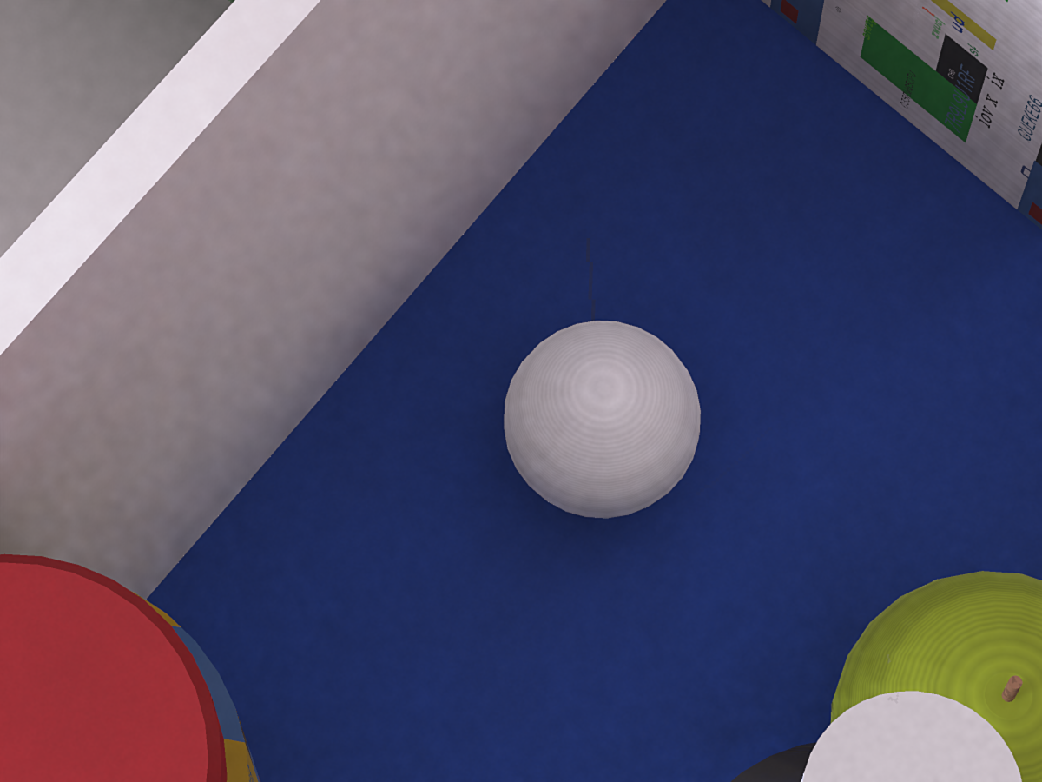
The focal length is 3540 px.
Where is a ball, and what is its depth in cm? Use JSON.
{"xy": [602, 419], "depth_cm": 69.5}
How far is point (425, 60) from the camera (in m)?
0.65
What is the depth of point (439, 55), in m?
0.66
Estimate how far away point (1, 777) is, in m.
0.57
